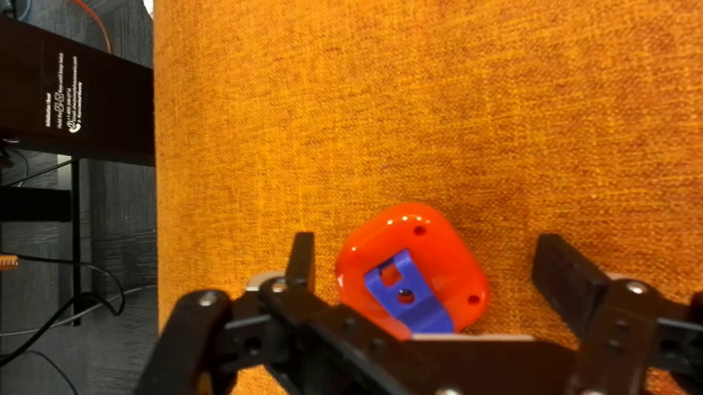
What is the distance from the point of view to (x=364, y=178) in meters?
0.190

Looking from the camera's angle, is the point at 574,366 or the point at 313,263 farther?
the point at 313,263

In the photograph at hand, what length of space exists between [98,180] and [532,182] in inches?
40.76

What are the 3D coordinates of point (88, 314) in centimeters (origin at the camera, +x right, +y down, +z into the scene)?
(-61.6, 26.8, 94.0)

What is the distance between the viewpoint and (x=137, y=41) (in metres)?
0.955

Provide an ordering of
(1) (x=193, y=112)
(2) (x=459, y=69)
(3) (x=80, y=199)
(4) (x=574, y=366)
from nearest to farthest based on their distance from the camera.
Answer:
(4) (x=574, y=366), (2) (x=459, y=69), (1) (x=193, y=112), (3) (x=80, y=199)

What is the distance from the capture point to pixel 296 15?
21.2cm

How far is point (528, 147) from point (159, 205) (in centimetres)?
22.3

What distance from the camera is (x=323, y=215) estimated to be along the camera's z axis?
7.85 inches

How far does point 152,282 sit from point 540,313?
2.804 feet

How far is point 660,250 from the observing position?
137mm

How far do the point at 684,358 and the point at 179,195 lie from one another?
24.8 cm

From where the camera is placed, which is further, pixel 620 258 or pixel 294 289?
pixel 620 258

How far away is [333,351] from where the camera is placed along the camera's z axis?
8.7 cm

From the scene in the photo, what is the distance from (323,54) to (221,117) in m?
0.074

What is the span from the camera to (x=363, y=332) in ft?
0.292

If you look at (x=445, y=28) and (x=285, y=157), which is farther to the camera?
(x=285, y=157)

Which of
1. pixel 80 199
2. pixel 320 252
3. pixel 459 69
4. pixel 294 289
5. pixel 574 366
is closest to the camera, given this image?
pixel 574 366

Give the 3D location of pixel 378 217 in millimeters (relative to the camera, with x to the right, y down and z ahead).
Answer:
(9, 6, 132)

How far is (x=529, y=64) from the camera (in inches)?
6.23

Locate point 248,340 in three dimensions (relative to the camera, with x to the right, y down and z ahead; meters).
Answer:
(-0.029, 0.040, 0.113)

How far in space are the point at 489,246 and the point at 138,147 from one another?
29.1cm

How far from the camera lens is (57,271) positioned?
1004mm
